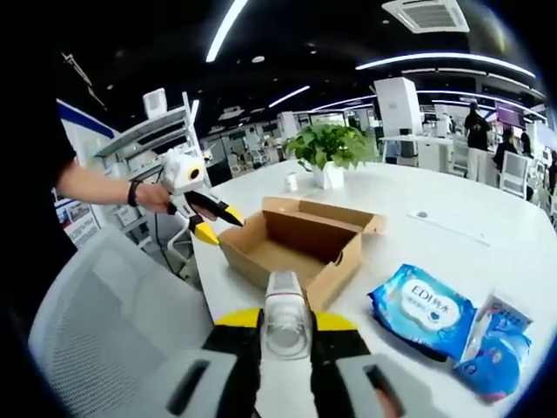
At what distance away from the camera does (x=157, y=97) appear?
1.447 m

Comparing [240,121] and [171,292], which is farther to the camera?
[240,121]

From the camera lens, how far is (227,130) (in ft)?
17.526

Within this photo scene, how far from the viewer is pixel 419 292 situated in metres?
0.212

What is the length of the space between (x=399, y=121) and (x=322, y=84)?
250.9 cm

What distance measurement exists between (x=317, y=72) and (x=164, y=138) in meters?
3.862

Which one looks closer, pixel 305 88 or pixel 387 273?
pixel 387 273

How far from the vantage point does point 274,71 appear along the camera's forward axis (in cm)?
309.4

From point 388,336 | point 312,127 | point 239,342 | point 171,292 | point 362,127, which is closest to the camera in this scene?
point 239,342

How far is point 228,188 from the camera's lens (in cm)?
134.4

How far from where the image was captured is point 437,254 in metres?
0.302

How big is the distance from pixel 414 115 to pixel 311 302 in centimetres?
583.4

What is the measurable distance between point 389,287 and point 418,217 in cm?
33.2

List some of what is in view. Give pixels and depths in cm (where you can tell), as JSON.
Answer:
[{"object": "potted green plant", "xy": [329, 150], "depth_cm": 68.8}, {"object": "open brown cardboard shoe box", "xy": [291, 240], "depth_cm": 46.5}, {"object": "clear plastic pump bottle", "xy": [285, 313]}, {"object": "white round counter", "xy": [434, 240], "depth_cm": 34.1}, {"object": "wipes pack", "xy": [424, 309], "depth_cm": 18.4}]

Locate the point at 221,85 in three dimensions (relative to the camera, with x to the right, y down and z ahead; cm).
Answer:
(-146.5, -312.3, 308.1)

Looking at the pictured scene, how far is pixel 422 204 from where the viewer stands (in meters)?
0.502

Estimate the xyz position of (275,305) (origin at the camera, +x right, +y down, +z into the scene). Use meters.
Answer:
(-0.007, 0.050, 0.106)

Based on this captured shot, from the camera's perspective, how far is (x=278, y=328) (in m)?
0.082
